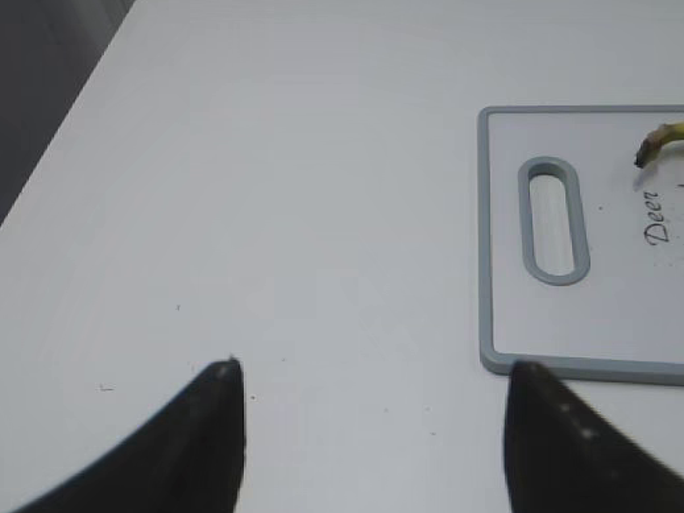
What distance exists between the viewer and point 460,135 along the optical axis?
493 mm

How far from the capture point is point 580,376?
1.174ft

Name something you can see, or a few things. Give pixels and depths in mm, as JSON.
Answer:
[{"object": "board", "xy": [622, 322], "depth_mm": 372}]

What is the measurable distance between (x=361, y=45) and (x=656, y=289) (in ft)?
1.109

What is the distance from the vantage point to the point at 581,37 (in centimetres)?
55.0

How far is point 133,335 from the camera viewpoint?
1.367 feet

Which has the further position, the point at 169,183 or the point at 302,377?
the point at 169,183

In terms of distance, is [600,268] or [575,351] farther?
[600,268]

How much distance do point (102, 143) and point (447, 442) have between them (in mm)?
375

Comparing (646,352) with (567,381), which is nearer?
(567,381)

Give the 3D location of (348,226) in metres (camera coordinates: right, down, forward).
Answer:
(0.005, -0.021, 0.450)

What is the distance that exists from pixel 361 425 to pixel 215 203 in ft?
0.683

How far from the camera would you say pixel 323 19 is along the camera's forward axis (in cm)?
62.1

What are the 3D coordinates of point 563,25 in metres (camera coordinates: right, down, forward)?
(0.196, -0.204, 0.564)

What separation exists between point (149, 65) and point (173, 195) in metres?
0.183

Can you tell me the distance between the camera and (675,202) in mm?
421

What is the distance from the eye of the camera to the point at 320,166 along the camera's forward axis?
0.492 m

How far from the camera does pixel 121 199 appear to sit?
0.497 meters
